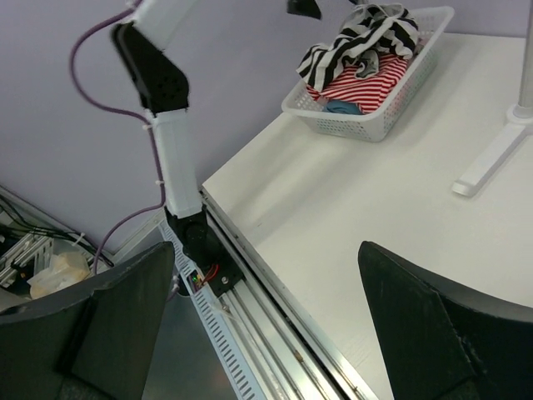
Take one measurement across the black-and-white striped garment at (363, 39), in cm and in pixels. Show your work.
Physical size ≈ 24.6 cm
Edges: (301, 63), (414, 21)
Size in pixels = √((414 - 301)² + (63 - 21)²) = 121 px
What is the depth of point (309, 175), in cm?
72.5
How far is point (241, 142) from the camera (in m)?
0.962
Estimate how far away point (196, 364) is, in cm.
57.5
